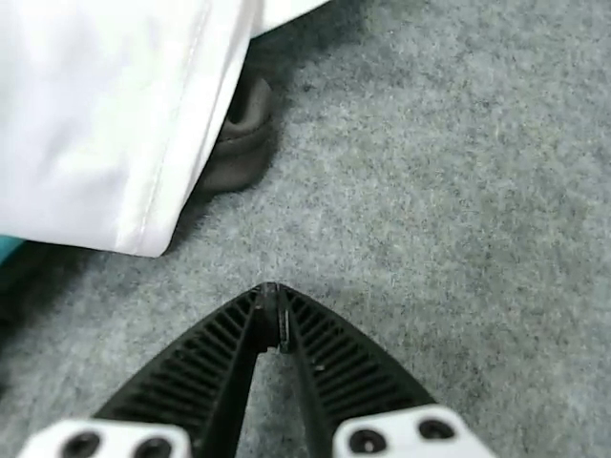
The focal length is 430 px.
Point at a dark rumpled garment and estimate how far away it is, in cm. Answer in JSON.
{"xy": [240, 143], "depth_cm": 14.6}
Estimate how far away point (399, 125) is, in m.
0.169
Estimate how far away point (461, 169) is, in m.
0.163
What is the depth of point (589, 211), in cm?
15.9
